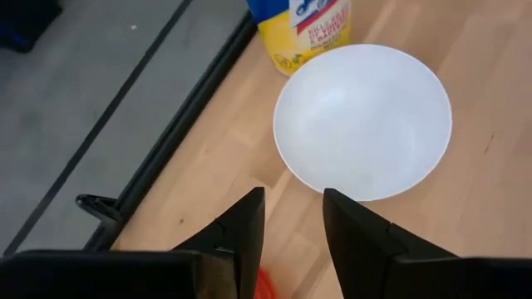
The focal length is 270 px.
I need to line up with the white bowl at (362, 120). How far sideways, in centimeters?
right by 9.1
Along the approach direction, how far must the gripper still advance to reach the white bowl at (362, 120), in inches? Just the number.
7.4
